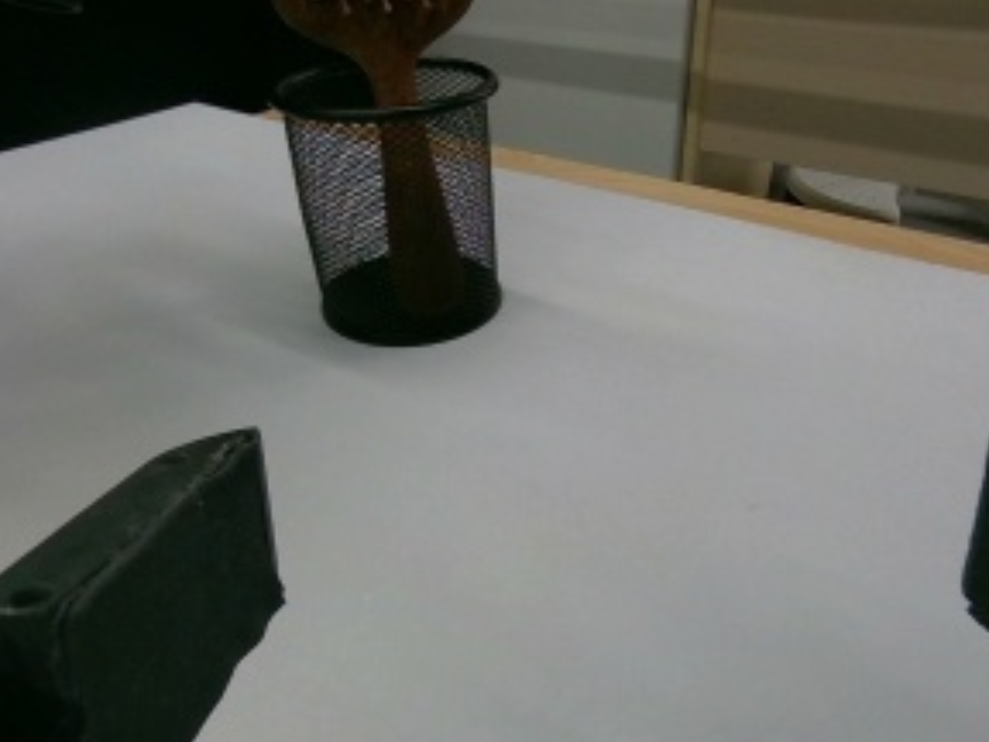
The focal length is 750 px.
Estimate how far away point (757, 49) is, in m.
1.35
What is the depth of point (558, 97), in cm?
156.7
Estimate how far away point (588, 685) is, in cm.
18.5
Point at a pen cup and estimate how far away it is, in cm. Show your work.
Position in the image: (393, 163)
Edge pixels: (386, 108), (390, 345)
Span in pixels = sqrt((390 - 386)^2 + (345 - 108)^2) = 237 px
Physical span: about 9.4 cm
Depth = focal length * physical span / span in pixels = 750 * 9.4 / 237 = 29.7 cm
